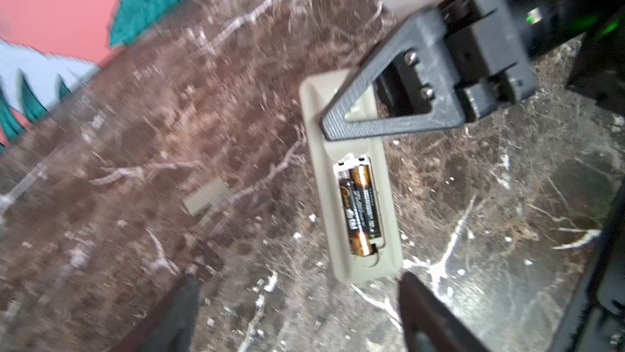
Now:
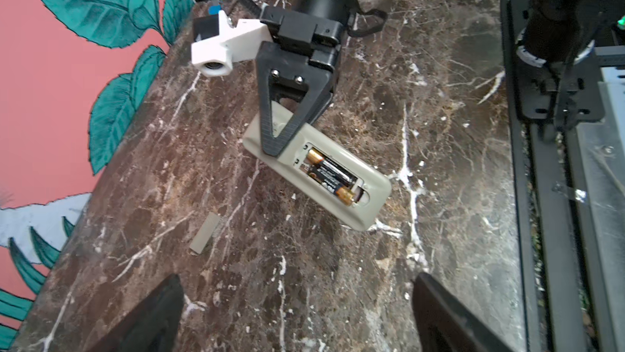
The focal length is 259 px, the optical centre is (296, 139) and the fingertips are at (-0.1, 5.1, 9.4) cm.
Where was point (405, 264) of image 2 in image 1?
out of view
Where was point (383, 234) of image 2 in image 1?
[386, 318]
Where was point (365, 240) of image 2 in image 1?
[365, 313]
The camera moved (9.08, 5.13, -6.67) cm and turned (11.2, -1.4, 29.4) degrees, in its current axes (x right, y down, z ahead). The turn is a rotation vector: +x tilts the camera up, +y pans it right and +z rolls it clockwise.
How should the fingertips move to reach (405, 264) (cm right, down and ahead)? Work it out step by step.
In image 1: out of view, so can't triangulate
Depth by eye: about 28.9 cm
Right of the camera: about 12.3 cm
Down from the camera: about 13.1 cm
From the fingertips = (right, down, depth) - fingertips = (12.3, 13.1, 28.9) - (-0.1, 5.1, 9.4) = (12.4, 8.0, 19.5) cm
Would the fingertips close on that exact spot? no
